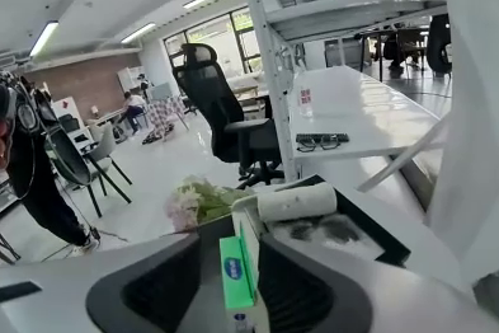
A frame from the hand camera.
### Distance of the paper roll @ column 297, row 200 from the lens? (Unit: mm) Just the number.
195

### What's the span of the paper roll @ column 297, row 200 along its longest direction? (Unit: mm) Just the number.
85

